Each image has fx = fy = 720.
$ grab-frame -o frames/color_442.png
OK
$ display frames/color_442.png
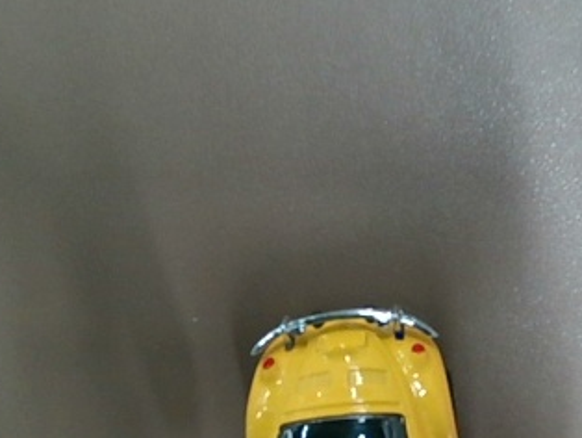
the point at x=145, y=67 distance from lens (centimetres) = 17.0
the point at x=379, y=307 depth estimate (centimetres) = 16.3
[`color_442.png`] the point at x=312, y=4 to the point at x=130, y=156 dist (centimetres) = 5.3
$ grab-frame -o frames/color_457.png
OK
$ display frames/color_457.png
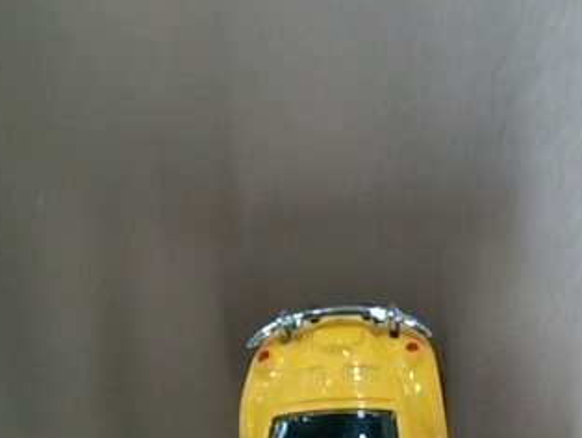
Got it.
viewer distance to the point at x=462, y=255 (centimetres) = 16.7
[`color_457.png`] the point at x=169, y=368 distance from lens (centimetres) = 18.3
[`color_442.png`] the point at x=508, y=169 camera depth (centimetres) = 15.5
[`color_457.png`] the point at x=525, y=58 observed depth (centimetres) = 16.1
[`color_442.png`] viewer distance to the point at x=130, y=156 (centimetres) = 17.2
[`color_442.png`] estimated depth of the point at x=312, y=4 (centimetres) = 16.2
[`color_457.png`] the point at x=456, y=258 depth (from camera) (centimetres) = 16.7
